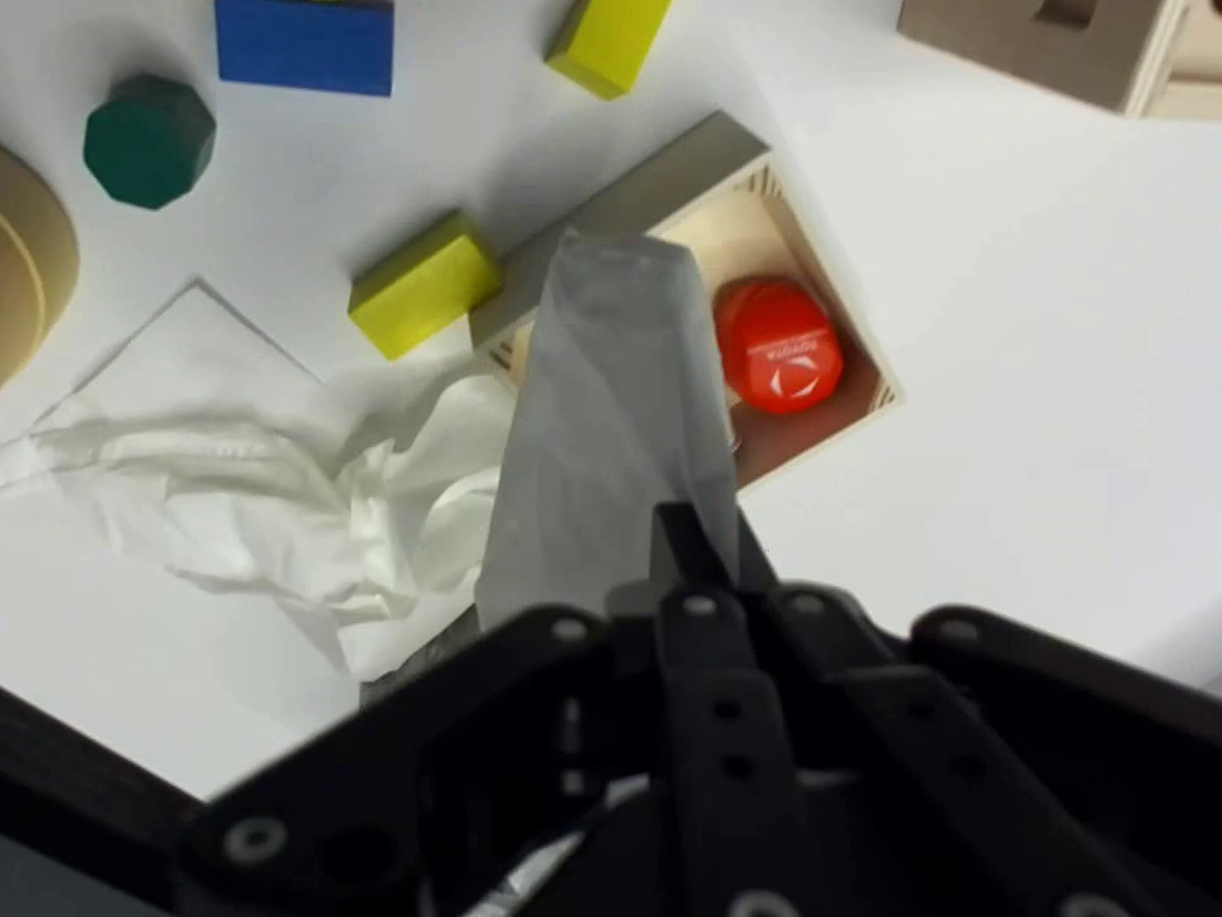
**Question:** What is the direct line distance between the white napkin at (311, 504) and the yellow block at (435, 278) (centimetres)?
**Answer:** 10.9

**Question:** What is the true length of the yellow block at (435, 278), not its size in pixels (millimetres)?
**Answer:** 62

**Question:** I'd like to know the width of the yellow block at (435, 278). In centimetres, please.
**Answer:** 3.6

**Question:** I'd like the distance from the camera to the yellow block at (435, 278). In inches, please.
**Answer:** 15.0

